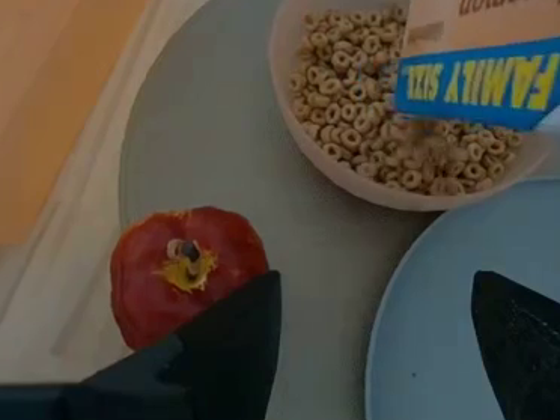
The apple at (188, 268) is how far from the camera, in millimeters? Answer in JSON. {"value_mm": 206}
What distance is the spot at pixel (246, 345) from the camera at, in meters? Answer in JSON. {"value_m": 0.08}
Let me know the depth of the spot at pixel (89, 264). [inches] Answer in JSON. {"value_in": 11}
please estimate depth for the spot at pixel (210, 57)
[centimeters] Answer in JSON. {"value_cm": 34}
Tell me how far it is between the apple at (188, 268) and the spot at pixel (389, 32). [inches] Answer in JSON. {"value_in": 8}
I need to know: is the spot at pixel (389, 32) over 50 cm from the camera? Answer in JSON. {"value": false}
